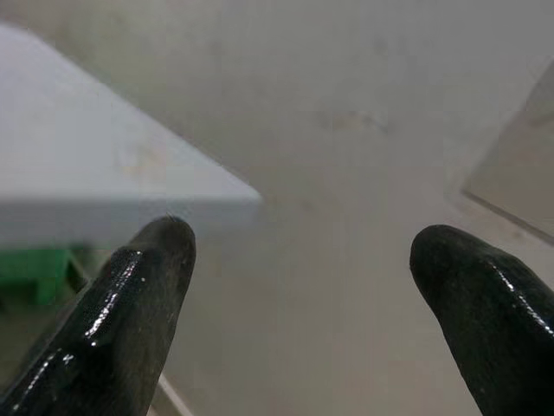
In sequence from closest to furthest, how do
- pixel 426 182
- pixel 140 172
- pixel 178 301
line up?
1. pixel 178 301
2. pixel 140 172
3. pixel 426 182

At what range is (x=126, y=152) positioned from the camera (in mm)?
419

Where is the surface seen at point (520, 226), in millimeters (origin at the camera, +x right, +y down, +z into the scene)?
(305, 25, 447)

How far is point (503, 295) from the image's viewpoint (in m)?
0.067

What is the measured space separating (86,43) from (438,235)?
122.2 centimetres

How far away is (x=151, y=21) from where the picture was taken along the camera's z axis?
0.874 m

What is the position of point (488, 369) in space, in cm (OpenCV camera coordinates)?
(4.1, 3.2, 6.9)

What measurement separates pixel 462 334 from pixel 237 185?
16.36 inches

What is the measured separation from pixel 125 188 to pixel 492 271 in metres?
0.338

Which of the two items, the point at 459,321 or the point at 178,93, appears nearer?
the point at 459,321

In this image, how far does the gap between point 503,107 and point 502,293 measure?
0.477m

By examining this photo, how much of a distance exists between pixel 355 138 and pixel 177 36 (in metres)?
0.543

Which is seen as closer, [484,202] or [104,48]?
[484,202]

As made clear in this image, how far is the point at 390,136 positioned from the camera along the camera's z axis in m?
0.539

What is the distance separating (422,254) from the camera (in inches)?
3.84

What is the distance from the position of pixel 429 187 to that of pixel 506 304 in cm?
47.8

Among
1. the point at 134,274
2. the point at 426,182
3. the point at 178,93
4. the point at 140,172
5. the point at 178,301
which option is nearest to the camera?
the point at 134,274

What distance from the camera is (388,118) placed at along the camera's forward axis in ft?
1.767

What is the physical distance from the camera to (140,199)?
33.9 cm

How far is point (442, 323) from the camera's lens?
0.087 m

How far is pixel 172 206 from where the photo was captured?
1.210ft

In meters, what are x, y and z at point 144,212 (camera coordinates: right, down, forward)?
(-0.135, 0.006, 0.342)

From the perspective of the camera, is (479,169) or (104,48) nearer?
(479,169)
